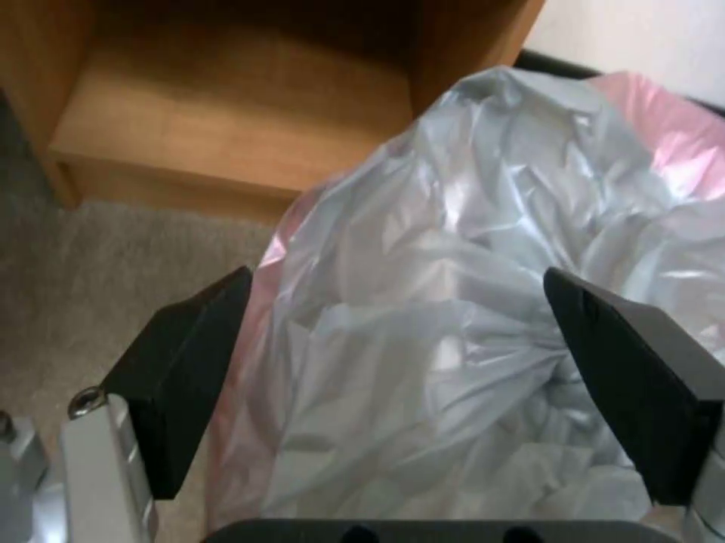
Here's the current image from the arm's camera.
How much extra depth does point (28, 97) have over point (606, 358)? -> 22.3 cm
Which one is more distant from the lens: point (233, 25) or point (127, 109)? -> point (233, 25)
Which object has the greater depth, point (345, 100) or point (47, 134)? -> point (345, 100)
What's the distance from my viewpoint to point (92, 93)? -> 37.2 cm
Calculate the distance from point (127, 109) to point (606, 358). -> 43.8 cm
